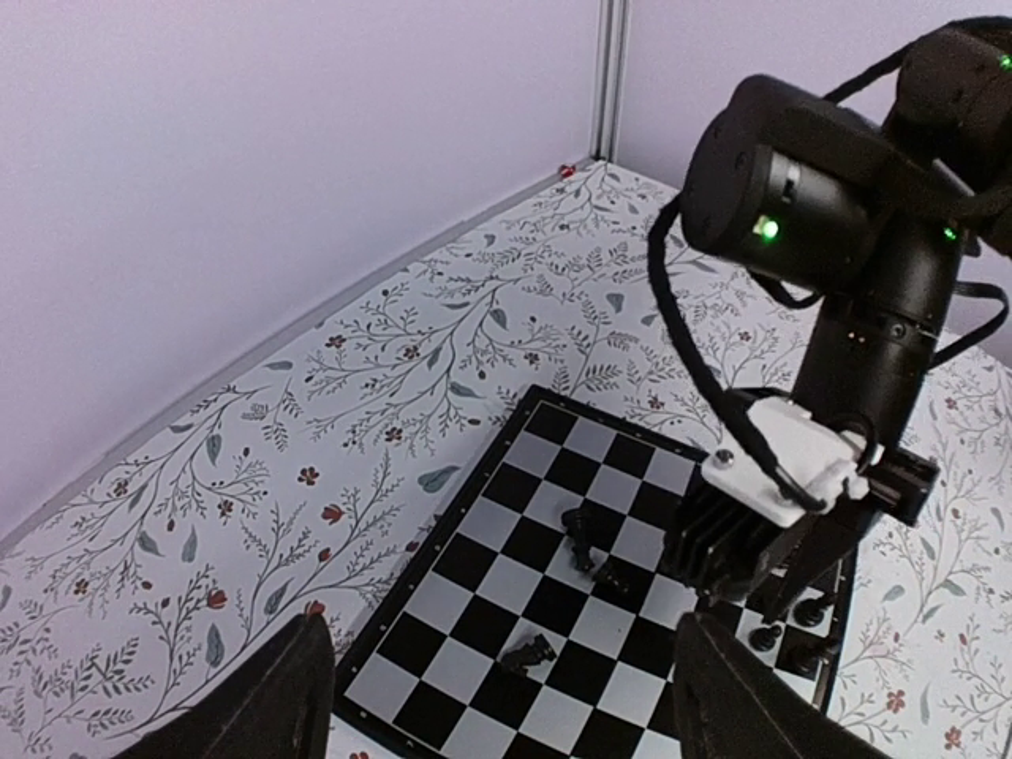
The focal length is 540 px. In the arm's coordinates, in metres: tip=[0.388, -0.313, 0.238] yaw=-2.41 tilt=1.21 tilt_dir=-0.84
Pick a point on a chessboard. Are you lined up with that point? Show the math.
Chessboard: pixel (494, 593)
Spot straight below the gripper: (500, 740)
Gap right in the picture: about -0.004 m
Gap up in the picture: about 0.091 m
Picture right, in the arm's axes = (cos(yaw), sin(yaw)) = (cos(-2.41), sin(-2.41)) = (-0.744, -0.668)
Picture up, in the arm's axes = (-sin(yaw), cos(yaw)) = (0.668, -0.744)
Move = gap right * picture right + gap up * picture up = -0.004 * (-0.744, -0.668) + 0.091 * (0.668, -0.744) = (0.064, -0.065) m
Target = tip + move = (0.388, -0.313) + (0.064, -0.065) = (0.452, -0.378) m
Length of the move = sqrt(0.064^2 + (-0.065)^2) = 0.091 m
Lined up (within 0.02 m)? 0.091 >= 0.02, so no
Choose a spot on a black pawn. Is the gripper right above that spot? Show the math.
Black pawn: pixel (810, 612)
Spot straight below the gripper: (500, 740)
Gap right in the picture: about 0.198 m
Gap up in the picture: about 0.059 m
Picture right, in the arm's axes = (cos(yaw), sin(yaw)) = (cos(-2.41), sin(-2.41)) = (-0.744, -0.668)
Picture up, in the arm's axes = (-sin(yaw), cos(yaw)) = (0.668, -0.744)
Move = gap right * picture right + gap up * picture up = 0.198 * (-0.744, -0.668) + 0.059 * (0.668, -0.744) = (-0.108, -0.176) m
Target = tip + move = (0.388, -0.313) + (-0.108, -0.176) = (0.280, -0.489) m
Length of the move = sqrt((-0.108)^2 + (-0.176)^2) = 0.206 m
Lined up (within 0.02 m)? 0.206 >= 0.02, so no
